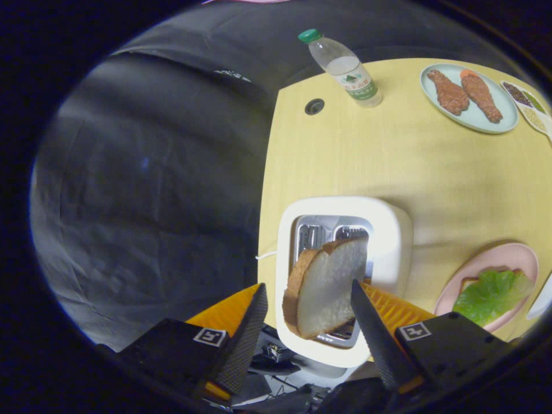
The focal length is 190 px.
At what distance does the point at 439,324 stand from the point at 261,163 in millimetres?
698

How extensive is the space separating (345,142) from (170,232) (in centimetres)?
57.7

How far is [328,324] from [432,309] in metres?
0.224

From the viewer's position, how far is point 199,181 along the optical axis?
57.5 centimetres

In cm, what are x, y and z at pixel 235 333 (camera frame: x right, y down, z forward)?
(-2.5, 7.3, 7.5)

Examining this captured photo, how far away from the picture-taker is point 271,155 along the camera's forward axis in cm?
47.6

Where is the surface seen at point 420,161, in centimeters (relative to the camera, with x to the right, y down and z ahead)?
(22.4, -8.9, 22.8)

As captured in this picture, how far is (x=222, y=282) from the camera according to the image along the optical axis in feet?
2.324

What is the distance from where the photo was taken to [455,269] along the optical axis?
0.554ft

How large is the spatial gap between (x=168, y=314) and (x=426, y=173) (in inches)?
37.27

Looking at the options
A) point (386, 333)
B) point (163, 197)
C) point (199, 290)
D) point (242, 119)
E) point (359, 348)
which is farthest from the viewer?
point (199, 290)

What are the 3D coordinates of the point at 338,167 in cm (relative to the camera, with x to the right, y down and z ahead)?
(11.6, -8.7, 33.5)

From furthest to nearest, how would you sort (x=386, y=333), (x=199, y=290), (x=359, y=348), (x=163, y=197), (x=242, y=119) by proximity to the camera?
(x=199, y=290), (x=242, y=119), (x=163, y=197), (x=359, y=348), (x=386, y=333)

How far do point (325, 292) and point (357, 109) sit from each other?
38.0cm

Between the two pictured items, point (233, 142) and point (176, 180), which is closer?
point (176, 180)

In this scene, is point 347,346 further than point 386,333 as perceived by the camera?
Yes

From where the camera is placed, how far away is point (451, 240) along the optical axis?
0.183 m

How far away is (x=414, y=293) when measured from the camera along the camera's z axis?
21.1 cm

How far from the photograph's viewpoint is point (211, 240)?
2.136 ft

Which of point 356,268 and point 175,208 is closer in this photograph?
point 356,268

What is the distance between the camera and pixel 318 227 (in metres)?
0.169

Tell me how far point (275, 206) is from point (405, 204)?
0.284 metres

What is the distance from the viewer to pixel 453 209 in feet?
0.610
